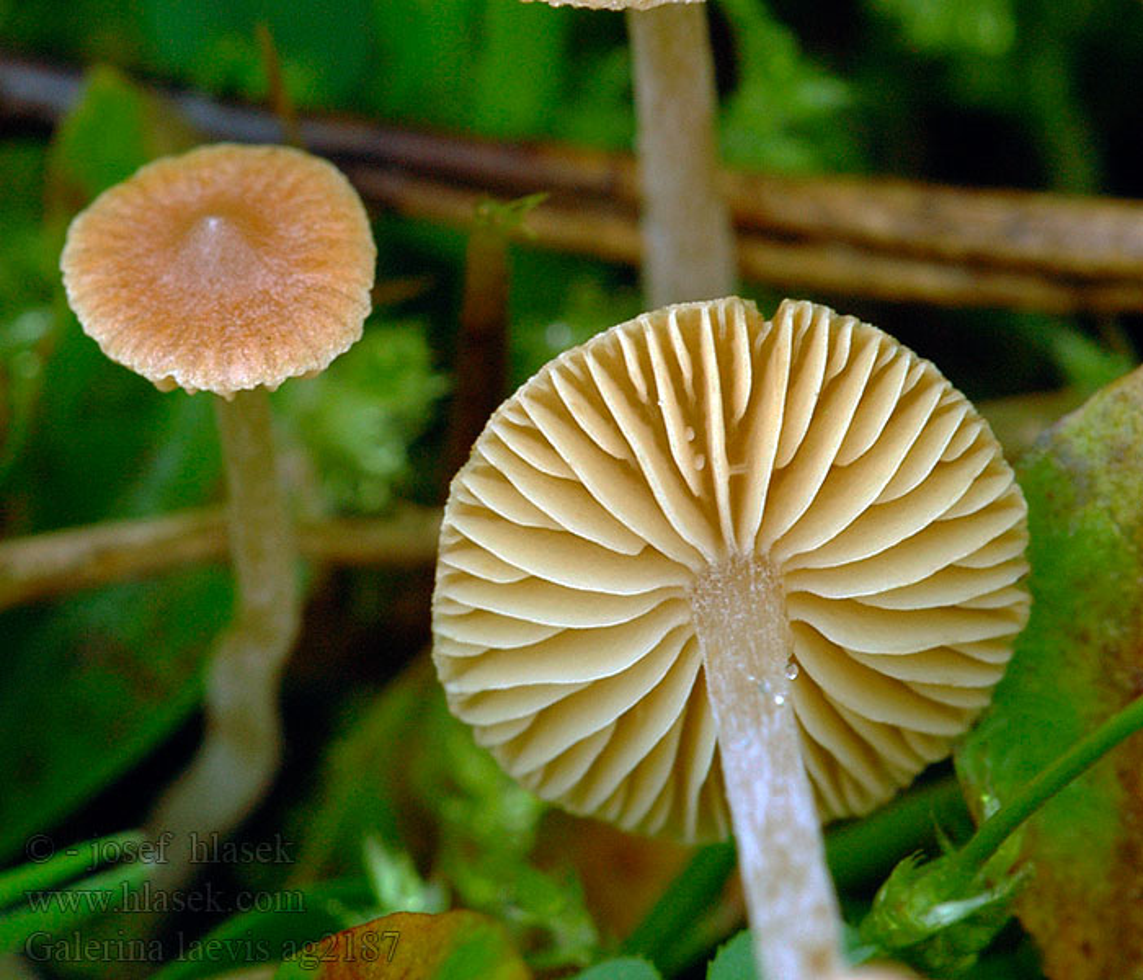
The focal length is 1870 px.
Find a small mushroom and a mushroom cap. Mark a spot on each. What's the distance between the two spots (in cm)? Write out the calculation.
Small mushroom: at (232, 335), depth ≈ 5.4 cm
Mushroom cap: at (702, 500), depth ≈ 5.4 cm
Gap across the image ≈ 1.4 cm
Depth gap = 5.4 - 5.4 = 0.0 cm
Total distance = sqrt(gap across the image^2 + depth gap^2) = sqrt(1.4^2 + 0.0^2) = 1.4 cm
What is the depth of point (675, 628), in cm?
5.7
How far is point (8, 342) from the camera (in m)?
0.077
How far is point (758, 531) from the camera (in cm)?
5.5
